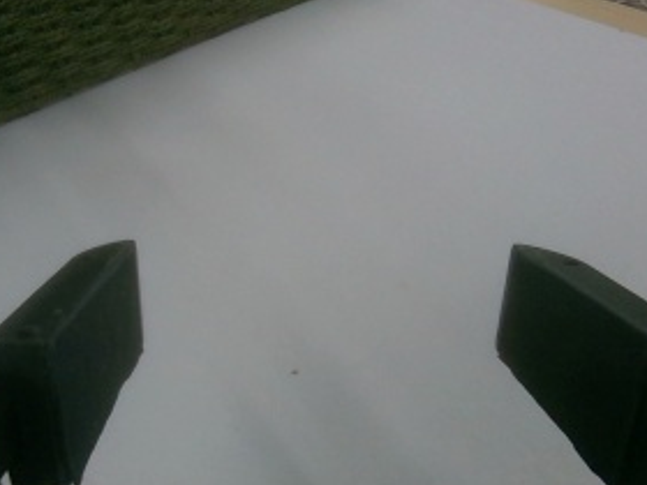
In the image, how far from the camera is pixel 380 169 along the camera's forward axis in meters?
0.29

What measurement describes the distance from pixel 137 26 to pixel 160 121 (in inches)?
3.35

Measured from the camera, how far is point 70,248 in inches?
9.70

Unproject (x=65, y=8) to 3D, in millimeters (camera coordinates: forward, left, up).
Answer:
(307, 166, 152)

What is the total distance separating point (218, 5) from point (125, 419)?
31.9 cm

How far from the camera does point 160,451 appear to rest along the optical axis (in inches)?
7.17

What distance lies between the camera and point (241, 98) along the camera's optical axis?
339mm

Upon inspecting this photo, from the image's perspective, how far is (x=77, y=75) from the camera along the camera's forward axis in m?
0.33

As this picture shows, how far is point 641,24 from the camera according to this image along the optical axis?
0.45 m

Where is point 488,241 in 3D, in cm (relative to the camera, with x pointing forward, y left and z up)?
(25.5, -8.0, 0.1)

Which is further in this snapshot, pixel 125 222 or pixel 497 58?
pixel 497 58

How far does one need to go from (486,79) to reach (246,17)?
0.646 ft

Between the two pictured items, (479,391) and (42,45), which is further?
(42,45)

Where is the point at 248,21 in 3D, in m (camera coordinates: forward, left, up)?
(0.411, 0.063, 0.184)

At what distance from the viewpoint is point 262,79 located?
0.35 meters

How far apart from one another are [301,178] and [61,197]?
0.14 m

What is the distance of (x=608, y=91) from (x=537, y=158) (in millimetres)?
94

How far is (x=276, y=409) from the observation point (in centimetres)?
19.4

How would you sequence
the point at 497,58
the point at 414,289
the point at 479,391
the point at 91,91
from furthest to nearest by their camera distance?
the point at 497,58, the point at 91,91, the point at 414,289, the point at 479,391

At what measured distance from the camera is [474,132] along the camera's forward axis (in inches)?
12.34

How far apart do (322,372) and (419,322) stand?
0.05 m

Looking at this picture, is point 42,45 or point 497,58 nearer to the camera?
point 42,45

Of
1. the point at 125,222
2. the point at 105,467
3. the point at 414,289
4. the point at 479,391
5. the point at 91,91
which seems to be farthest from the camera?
the point at 91,91
